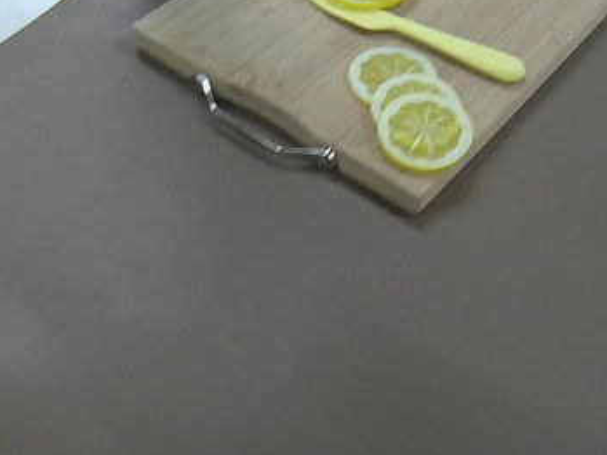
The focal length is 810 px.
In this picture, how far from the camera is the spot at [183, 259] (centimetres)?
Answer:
45.8 centimetres.
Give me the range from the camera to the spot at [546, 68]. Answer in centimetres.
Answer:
54.4 centimetres.
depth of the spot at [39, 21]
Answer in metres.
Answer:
0.587 metres.
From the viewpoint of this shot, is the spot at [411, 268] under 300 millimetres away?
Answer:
No.
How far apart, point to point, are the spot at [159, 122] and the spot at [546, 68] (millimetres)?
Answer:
259 millimetres.
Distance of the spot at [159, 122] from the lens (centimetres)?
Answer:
52.7 centimetres.
